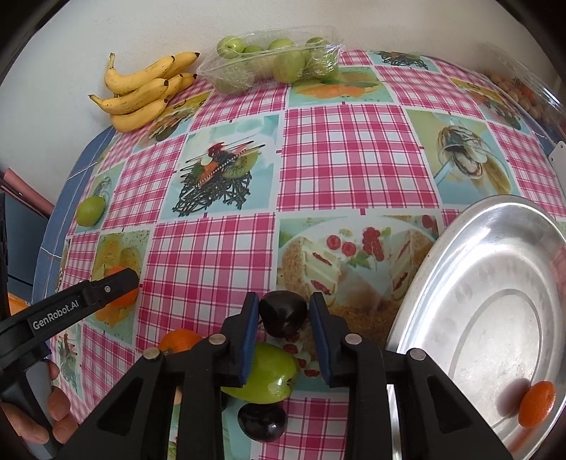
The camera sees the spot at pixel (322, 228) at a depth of fourteen centimetres.
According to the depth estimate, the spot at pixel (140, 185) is twenty-two centimetres from the camera.
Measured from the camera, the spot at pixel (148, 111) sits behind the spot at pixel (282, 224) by twelve centimetres.
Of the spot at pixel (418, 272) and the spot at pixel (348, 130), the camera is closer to the spot at pixel (418, 272).
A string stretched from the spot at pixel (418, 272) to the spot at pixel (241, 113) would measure twenty-three centimetres.
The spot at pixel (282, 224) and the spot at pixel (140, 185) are nineteen centimetres apart.
